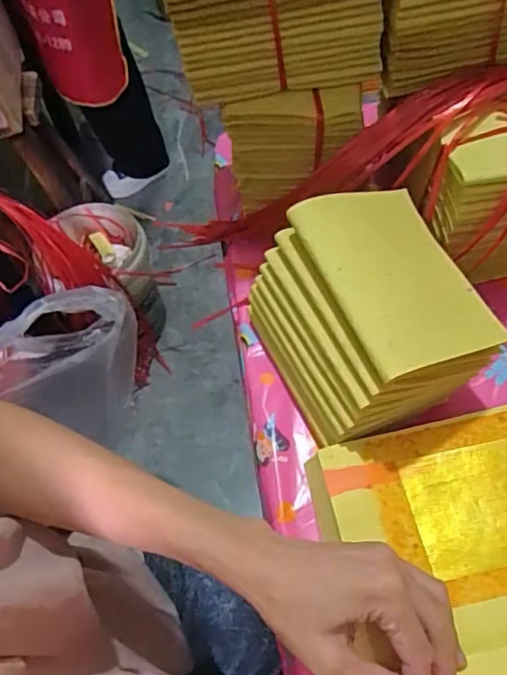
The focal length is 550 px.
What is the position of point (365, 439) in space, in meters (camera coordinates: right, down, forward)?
(0.087, 0.081, 0.415)

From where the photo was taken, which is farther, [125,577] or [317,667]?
[125,577]

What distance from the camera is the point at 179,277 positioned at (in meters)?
1.55

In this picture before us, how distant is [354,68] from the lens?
479 millimetres

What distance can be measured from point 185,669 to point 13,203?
3.059ft

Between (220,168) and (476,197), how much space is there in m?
0.32

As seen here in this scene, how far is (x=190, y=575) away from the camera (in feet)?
1.79

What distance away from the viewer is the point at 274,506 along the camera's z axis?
42.7 centimetres

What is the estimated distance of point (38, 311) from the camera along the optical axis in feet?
2.85

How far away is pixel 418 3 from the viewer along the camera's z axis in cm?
43.7

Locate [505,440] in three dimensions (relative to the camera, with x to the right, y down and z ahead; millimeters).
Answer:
(193, 81, 403)

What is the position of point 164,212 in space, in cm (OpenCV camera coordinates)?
(-25.7, -35.3, 168.3)

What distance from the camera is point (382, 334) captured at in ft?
1.21

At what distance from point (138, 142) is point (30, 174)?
485 millimetres

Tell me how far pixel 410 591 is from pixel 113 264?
43.97 inches

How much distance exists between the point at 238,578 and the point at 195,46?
39.8 cm

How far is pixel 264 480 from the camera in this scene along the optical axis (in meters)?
0.44

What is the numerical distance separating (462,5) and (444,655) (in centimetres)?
45.8

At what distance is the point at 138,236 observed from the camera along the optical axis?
131.9cm

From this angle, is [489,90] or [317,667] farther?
[489,90]

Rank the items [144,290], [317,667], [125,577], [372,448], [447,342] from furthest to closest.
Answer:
[144,290] > [125,577] > [372,448] > [447,342] > [317,667]

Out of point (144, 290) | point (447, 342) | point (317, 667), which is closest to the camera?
point (317, 667)

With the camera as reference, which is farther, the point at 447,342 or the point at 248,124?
the point at 248,124
